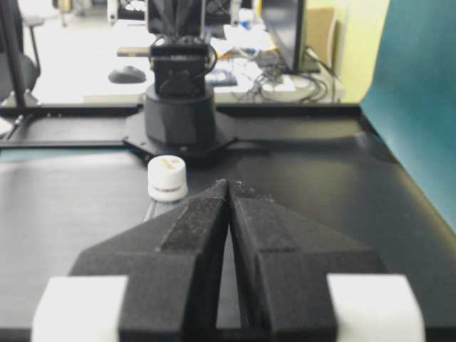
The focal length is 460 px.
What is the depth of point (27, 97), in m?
0.968
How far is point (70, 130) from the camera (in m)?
0.895
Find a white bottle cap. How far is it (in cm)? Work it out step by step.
Position in the image: (167, 176)
Edges: (168, 155), (168, 201)
Size in pixels = 201 - 155 = 46 px
Real size: about 3.9 cm
Depth = focal length * real size / size in pixels = 460 * 3.9 / 46 = 39.0 cm
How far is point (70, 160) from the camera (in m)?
0.789
